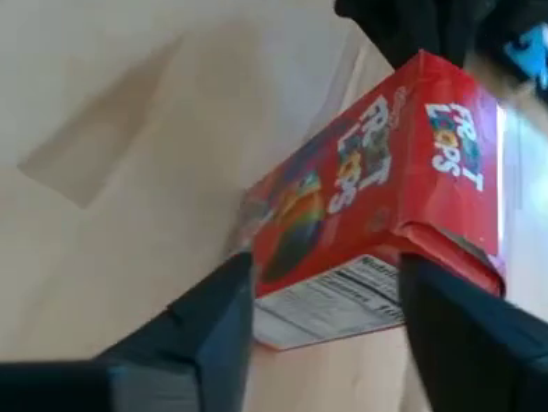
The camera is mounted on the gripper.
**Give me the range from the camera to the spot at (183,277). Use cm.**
20.3 cm.

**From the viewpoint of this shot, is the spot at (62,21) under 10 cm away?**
No.

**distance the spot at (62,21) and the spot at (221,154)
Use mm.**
99 mm.

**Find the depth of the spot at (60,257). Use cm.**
18.1 cm.

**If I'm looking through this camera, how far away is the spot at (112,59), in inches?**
8.8 in.

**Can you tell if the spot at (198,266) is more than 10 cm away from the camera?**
Yes.

